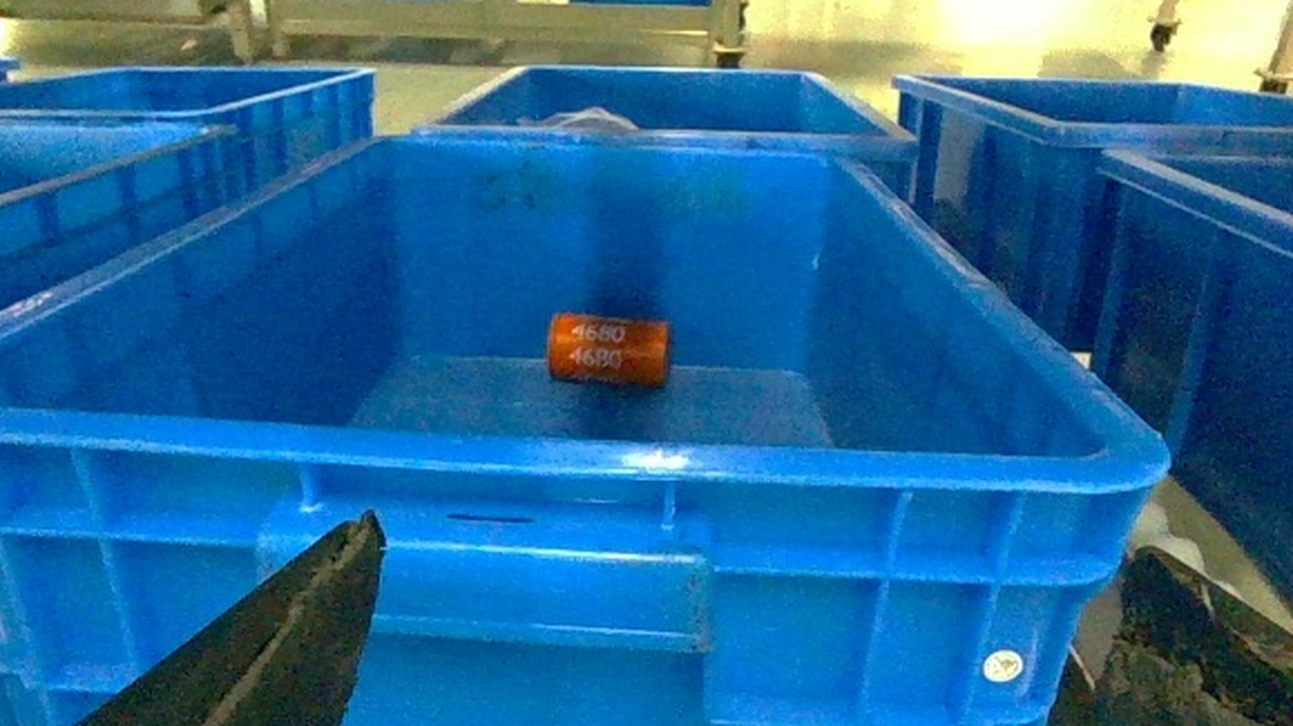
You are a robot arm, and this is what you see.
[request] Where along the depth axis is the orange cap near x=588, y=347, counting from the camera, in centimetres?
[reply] Looks like 59.3 centimetres.
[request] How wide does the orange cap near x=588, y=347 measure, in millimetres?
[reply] Maybe 42 millimetres.
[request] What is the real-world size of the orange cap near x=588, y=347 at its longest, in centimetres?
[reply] around 8.0 centimetres
